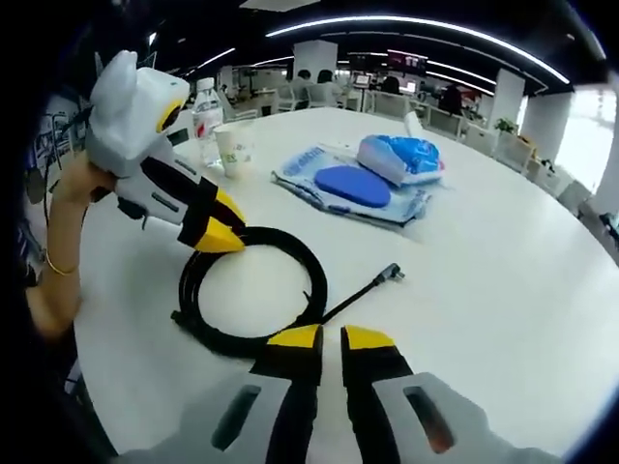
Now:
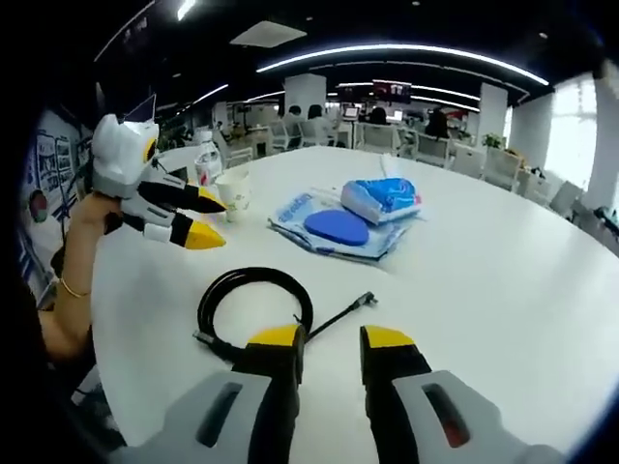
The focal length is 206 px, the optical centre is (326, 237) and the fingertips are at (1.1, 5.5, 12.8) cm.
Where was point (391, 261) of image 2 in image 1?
[415, 227]
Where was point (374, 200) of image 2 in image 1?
[399, 159]
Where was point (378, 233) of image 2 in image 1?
[401, 196]
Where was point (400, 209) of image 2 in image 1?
[425, 172]
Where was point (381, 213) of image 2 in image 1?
[406, 173]
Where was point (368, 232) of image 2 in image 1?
[389, 194]
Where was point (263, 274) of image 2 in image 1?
[265, 236]
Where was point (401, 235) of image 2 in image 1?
[428, 200]
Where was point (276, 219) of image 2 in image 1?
[281, 173]
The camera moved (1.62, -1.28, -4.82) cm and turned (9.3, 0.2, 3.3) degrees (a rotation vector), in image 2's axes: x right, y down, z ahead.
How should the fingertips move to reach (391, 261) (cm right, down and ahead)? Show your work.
Match in image 1: (415, 227)
Lens distortion: too large to triangulate
Depth ≈ 28.2 cm
Right of the camera ≈ 9.2 cm
Down from the camera ≈ 3.4 cm
From the fingertips = (right, down, depth) − fingertips = (9.2, 3.4, 28.2) − (1.1, 5.5, 12.8) = (8.1, -2.1, 15.4) cm
Between the fingers? no
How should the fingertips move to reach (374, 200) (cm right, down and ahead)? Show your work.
Match in image 1: (399, 159)
Lens distortion: too large to triangulate
Depth ≈ 32.8 cm
Right of the camera ≈ 7.9 cm
Down from the camera ≈ -6.1 cm
From the fingertips = (right, down, depth) − fingertips = (7.9, -6.1, 32.8) − (1.1, 5.5, 12.8) = (6.8, -11.6, 20.0) cm
Between the fingers? no
